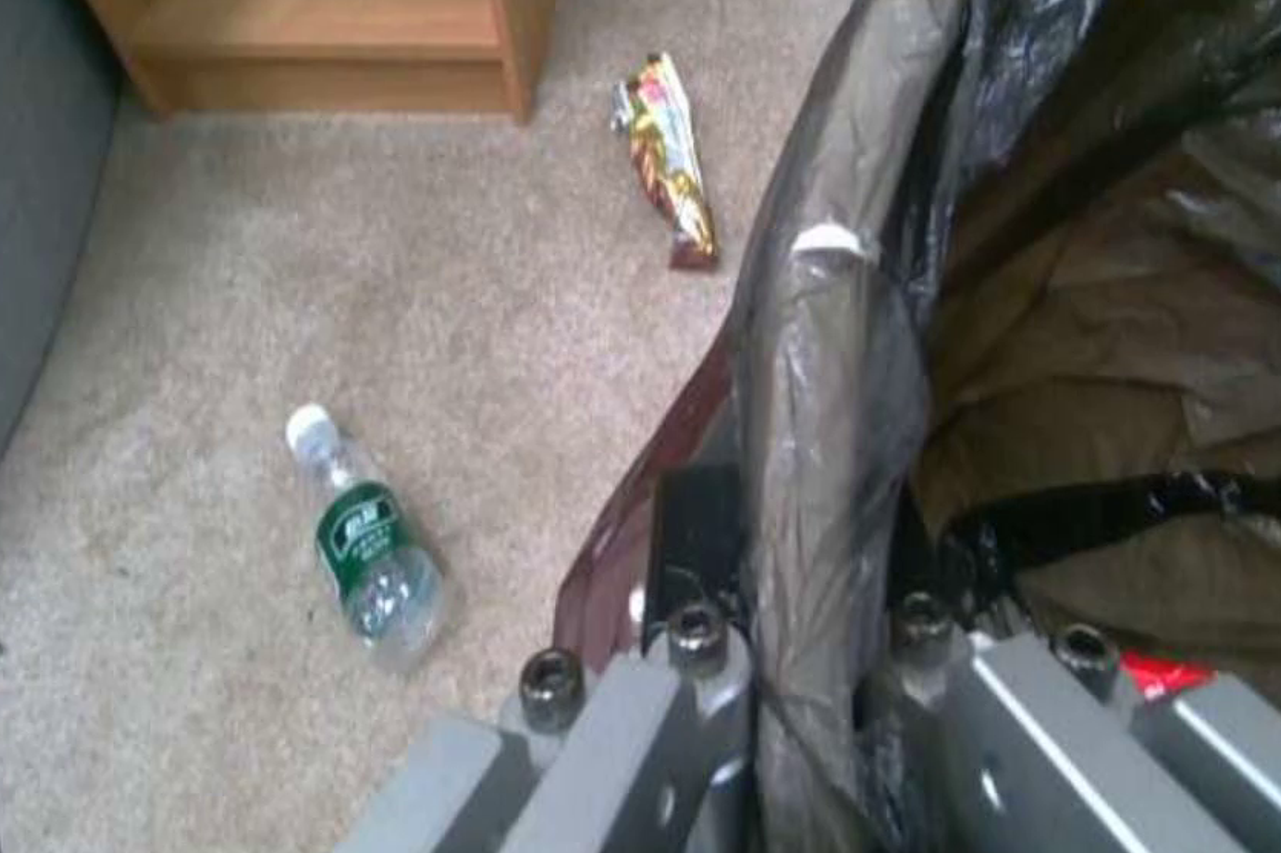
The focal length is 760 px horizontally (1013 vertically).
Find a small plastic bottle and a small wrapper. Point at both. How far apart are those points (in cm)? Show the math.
Small plastic bottle: pixel (388, 583), depth: about 52.0 cm
Small wrapper: pixel (654, 115), depth: about 74.0 cm
Gap in the image plane: about 35.3 cm
Depth gap = 74.0 - 52.0 = 22.0 cm
Straight-line distance = sqrt(gap in the image plane^2 + depth gap^2) = sqrt(35.3^2 + 22.0^2) = 41.6 cm
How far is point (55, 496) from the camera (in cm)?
61.2
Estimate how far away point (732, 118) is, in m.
0.776
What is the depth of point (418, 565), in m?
0.531
